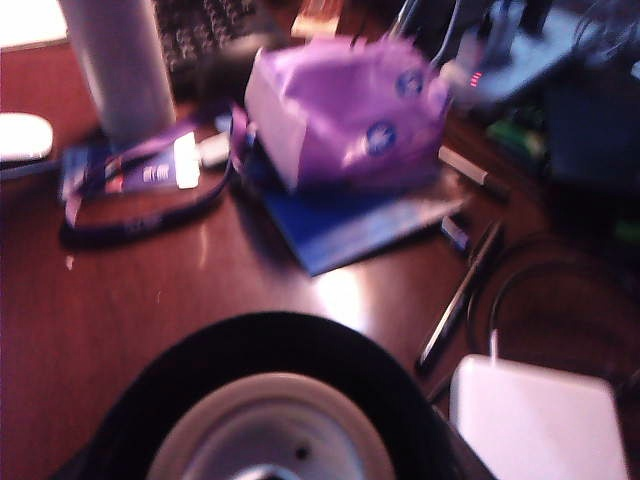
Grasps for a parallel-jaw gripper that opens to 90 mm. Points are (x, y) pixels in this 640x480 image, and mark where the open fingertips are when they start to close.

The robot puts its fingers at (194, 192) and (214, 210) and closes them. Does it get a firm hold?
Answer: Yes

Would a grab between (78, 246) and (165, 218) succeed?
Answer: No

